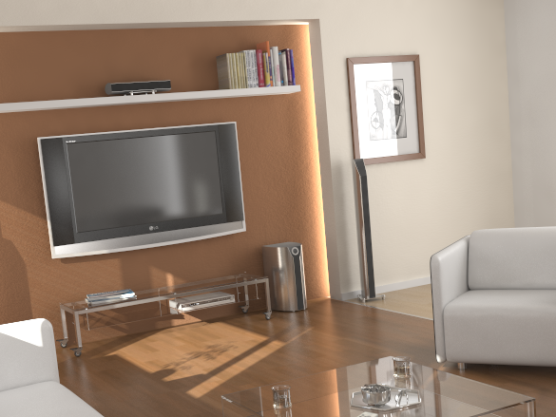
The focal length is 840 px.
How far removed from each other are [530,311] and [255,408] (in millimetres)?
1821

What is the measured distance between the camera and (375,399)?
3.24 m

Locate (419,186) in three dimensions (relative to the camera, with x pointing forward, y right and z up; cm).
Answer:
(746, 123, 19)

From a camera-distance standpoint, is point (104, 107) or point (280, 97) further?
point (280, 97)

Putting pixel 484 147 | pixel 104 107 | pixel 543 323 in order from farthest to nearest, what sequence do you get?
1. pixel 484 147
2. pixel 104 107
3. pixel 543 323

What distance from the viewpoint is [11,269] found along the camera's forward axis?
5.98 metres

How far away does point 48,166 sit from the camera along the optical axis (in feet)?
19.7

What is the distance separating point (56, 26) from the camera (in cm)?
592

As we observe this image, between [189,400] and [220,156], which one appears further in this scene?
[220,156]

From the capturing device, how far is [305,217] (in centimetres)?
719

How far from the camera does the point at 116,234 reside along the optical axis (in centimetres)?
627

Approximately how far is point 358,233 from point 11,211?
2.77 meters

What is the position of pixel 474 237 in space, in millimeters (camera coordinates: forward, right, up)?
(5221, 1196, -183)

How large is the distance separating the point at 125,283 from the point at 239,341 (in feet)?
3.63

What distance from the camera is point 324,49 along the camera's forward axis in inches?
274

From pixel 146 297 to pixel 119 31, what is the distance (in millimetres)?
2008

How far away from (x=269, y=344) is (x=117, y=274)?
141cm

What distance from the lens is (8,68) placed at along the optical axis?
5.95m

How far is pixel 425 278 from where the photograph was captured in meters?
7.50

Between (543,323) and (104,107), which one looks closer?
(543,323)

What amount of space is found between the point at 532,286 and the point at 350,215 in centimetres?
232

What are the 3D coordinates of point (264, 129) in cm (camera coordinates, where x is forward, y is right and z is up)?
(698, -11, 64)

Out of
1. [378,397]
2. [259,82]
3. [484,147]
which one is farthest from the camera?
[484,147]
